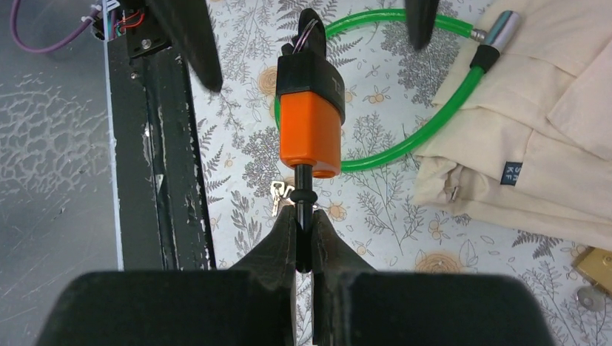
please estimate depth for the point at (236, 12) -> roughly 17.4 inches
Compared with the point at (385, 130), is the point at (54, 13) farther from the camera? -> yep
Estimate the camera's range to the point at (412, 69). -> roughly 14.1 inches
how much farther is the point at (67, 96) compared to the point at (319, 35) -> roughly 13.8 inches
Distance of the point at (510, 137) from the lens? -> roughly 10.9 inches
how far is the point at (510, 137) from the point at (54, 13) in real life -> roughly 27.6 inches
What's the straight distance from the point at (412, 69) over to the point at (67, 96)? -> roughly 19.8 inches
